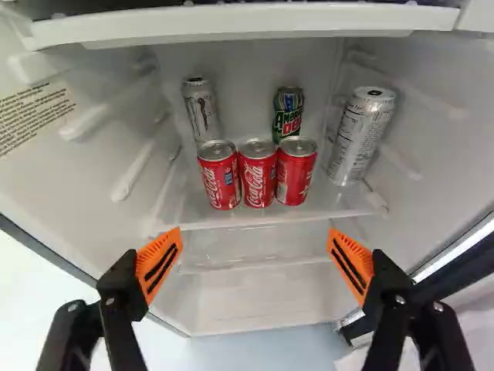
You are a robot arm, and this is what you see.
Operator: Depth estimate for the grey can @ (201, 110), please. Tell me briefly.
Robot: Roughly 34.4 centimeters from the viewpoint.
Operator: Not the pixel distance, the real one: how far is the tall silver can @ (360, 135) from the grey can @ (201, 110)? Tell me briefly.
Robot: Close to 27.6 centimeters.
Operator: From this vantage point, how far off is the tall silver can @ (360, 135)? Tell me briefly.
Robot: Approximately 27.3 centimeters.
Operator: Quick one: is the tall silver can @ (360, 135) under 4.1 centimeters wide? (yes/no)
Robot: no
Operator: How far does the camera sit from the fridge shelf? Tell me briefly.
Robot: Its depth is about 29.8 centimeters.
